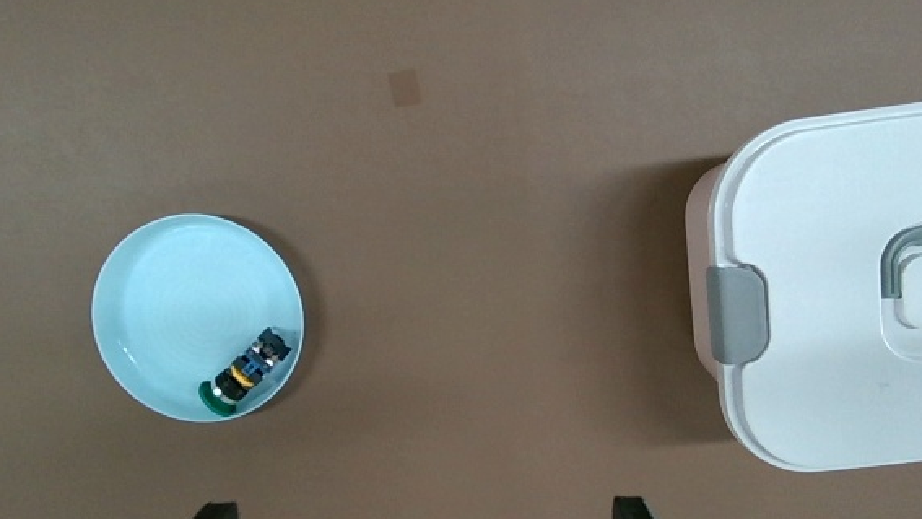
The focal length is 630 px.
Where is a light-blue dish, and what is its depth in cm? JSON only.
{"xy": [192, 285], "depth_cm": 55.8}
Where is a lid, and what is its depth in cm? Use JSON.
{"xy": [846, 280], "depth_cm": 40.5}
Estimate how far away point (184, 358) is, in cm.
56.6
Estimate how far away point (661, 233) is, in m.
0.556
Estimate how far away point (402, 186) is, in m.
0.550
